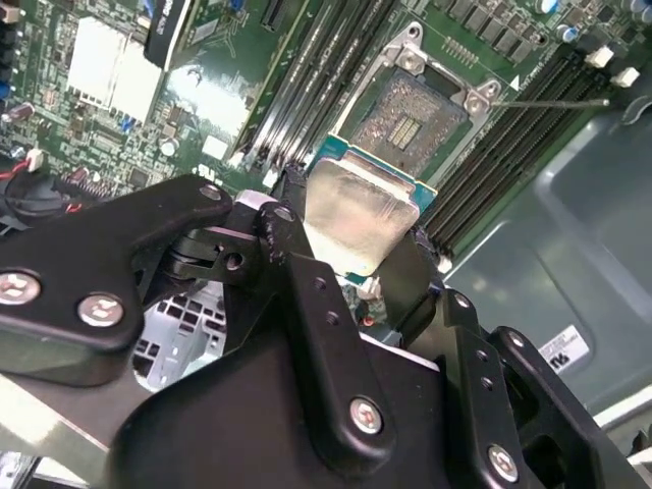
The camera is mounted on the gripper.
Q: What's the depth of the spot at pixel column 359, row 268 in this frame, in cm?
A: around 16.0 centimetres
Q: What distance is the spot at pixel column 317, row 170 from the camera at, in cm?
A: around 13.6 centimetres
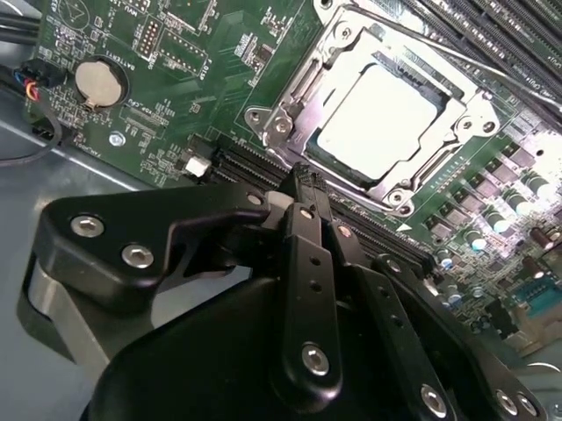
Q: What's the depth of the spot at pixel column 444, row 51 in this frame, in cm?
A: around 14.3 centimetres
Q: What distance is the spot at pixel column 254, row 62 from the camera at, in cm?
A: around 15.0 centimetres
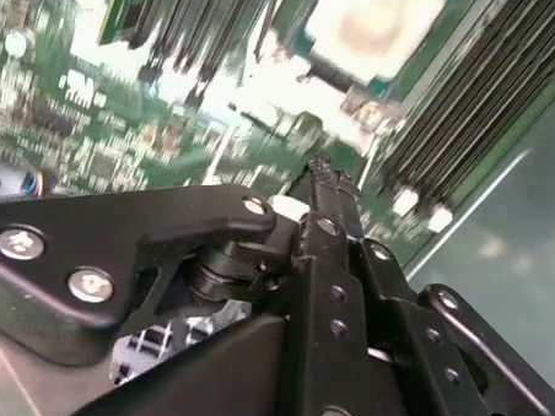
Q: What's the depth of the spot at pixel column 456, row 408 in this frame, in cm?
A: around 7.5 centimetres
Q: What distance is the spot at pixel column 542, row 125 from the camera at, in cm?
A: around 21.4 centimetres
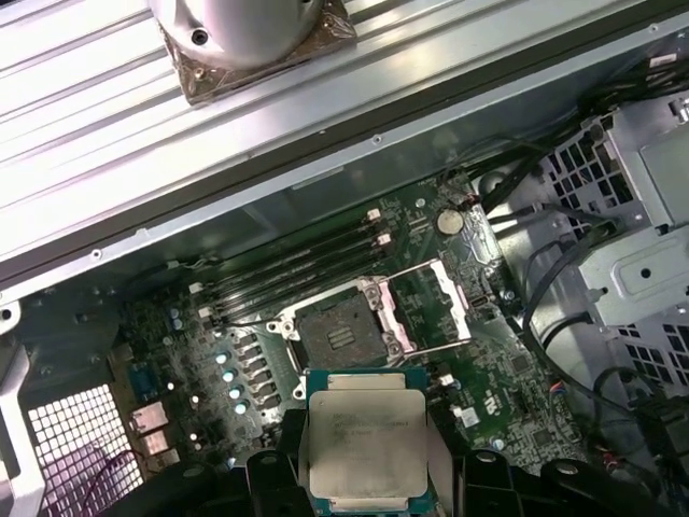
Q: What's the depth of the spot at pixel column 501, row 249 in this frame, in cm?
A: around 35.1 centimetres
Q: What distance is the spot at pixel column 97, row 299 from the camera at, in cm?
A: around 27.6 centimetres
